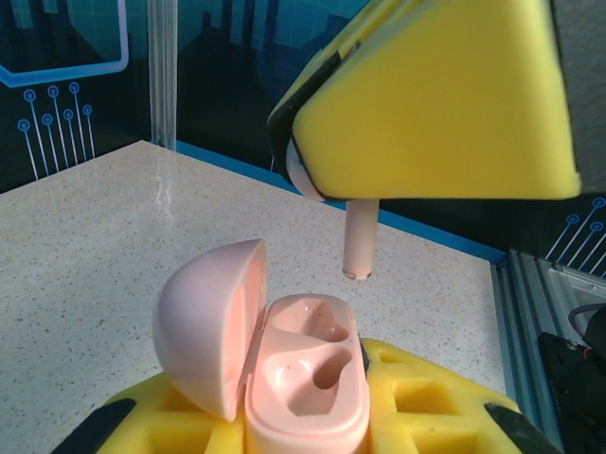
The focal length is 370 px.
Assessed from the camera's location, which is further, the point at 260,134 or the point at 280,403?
the point at 260,134

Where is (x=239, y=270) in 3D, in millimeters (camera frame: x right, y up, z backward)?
(-11, -8, -66)

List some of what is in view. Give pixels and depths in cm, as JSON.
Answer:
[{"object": "pale pink earbud", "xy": [359, 237], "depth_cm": 7.3}, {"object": "pale pink charging case", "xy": [304, 379], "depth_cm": 6.6}]

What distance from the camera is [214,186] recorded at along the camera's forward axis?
653 millimetres

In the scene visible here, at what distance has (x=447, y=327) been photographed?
463 millimetres

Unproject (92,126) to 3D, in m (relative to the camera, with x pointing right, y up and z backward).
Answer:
(-0.367, 0.175, -0.636)

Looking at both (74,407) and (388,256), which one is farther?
(388,256)

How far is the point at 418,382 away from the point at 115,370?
1.141ft

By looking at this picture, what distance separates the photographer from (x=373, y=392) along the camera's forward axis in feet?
0.21

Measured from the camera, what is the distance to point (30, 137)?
0.54 m

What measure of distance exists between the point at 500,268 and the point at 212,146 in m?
0.61

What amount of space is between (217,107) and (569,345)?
701mm

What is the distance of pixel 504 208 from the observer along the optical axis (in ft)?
2.08

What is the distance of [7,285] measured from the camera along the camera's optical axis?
15.45 inches

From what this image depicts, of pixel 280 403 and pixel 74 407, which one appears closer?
pixel 280 403

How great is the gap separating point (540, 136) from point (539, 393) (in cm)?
46.9

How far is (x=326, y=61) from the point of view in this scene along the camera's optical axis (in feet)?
0.25

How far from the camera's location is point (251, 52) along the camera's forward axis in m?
0.67
